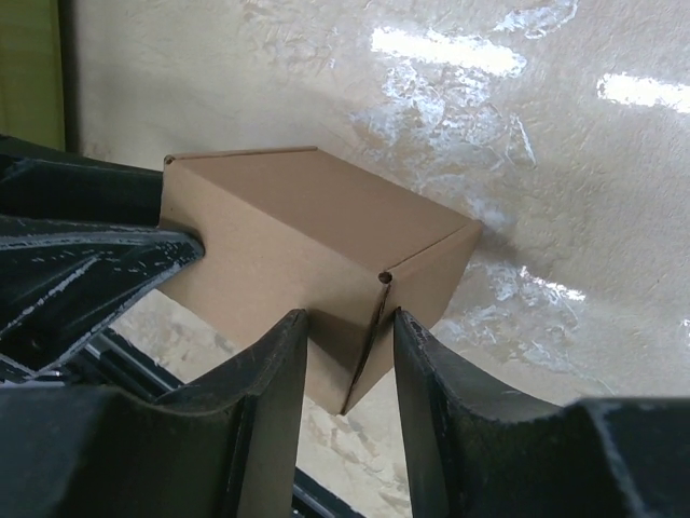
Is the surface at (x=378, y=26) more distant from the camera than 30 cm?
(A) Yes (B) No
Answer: B
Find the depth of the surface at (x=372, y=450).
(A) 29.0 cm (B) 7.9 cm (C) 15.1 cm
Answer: A
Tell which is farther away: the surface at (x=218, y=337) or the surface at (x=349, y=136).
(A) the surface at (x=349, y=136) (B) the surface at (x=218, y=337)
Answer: B
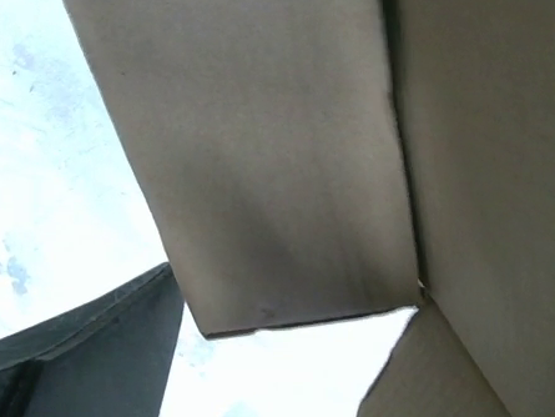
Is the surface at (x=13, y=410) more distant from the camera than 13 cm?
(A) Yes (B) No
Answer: B
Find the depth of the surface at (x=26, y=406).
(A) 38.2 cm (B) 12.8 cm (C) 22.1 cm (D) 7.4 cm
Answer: D
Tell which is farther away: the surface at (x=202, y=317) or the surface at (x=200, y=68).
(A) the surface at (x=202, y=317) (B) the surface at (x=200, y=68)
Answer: A
